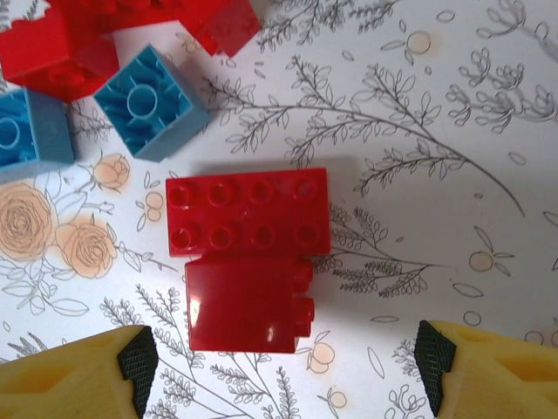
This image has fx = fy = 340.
less depth (the point at (125, 20) vs the eight-stud red brick near (248, 212)) ... eight-stud red brick near (248, 212)
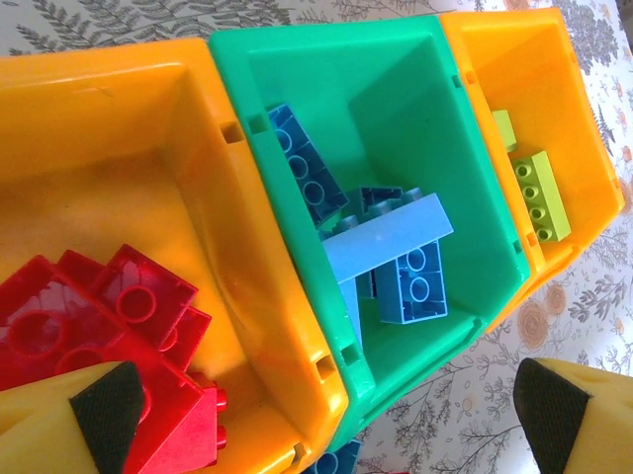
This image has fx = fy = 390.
less depth (the blue bricks near (415, 281) vs the point at (497, 119)) ... blue bricks near (415, 281)
